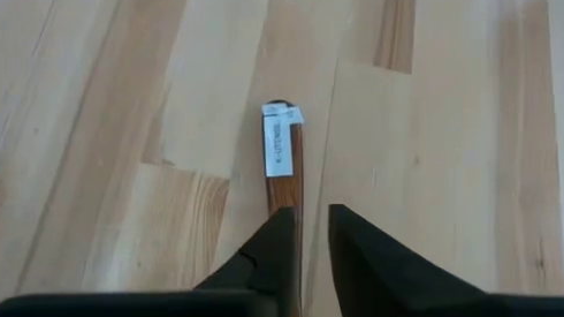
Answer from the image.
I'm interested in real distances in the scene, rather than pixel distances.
The direct distance between pixel <360, 213> and pixel <210, 208> works out to 7.3 centimetres.
The direct distance between pixel <536, 210> and pixel <536, 246> works out to 1.9 centimetres.
The direct distance between pixel <528, 228> and pixel <192, 161> works out to 17.6 centimetres.
Of the pair pixel <86, 303> and pixel <536, 210>, the one farther out is pixel <536, 210>.
The distance from the camera to pixel <210, 208> is 17.5 centimetres.
From the lens, pixel <528, 228> is about 19.4 centimetres away.
